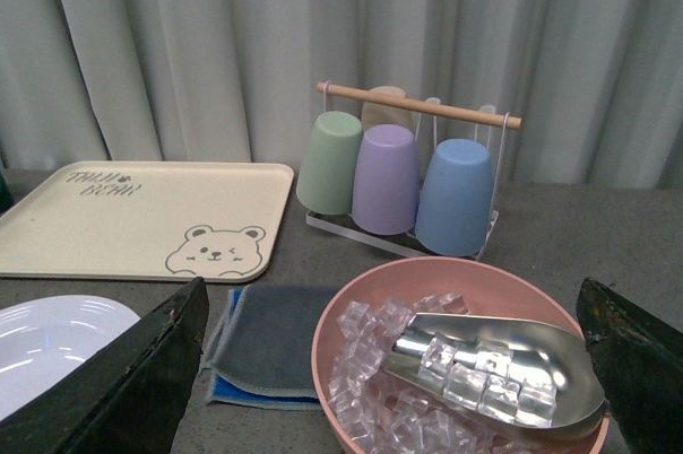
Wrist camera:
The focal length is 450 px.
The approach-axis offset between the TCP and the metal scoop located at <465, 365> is 13.7 cm.
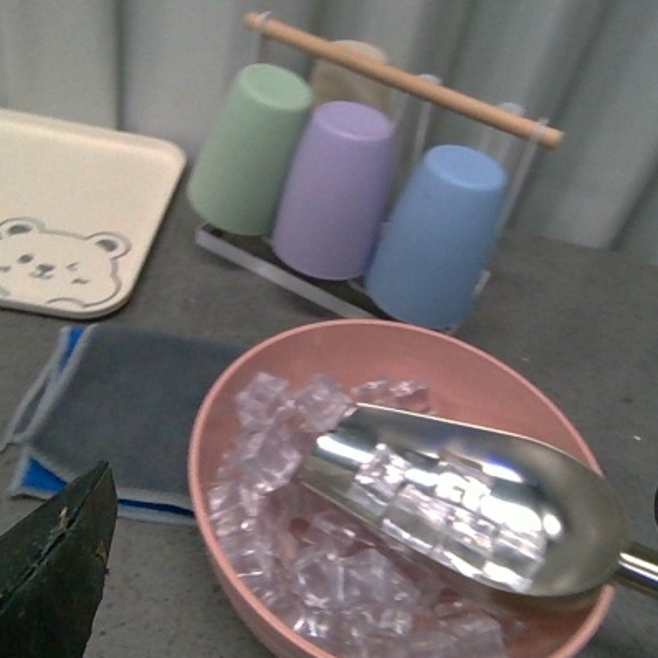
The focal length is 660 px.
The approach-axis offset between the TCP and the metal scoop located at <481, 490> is 15.7 cm.
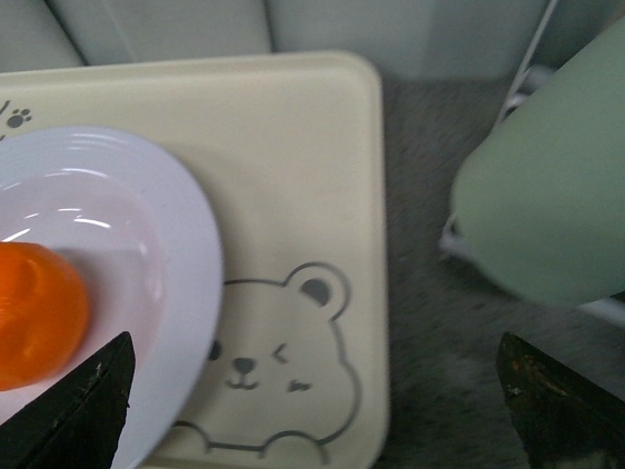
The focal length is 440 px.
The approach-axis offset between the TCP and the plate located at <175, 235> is 12.9 cm.
